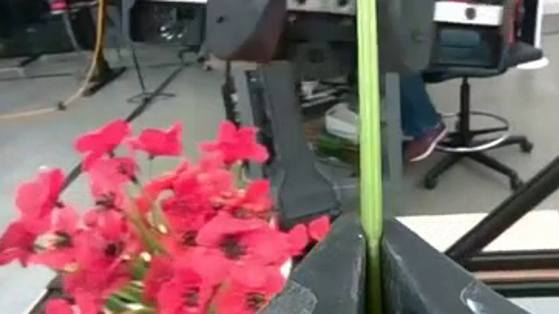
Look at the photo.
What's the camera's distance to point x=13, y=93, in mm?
about 4712 millimetres
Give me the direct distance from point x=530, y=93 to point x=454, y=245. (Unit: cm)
about 300.1 centimetres
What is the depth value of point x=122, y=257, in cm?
about 24.5 centimetres
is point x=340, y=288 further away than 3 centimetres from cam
yes
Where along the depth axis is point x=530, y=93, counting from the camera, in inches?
about 124.6 inches
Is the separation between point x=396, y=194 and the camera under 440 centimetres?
yes
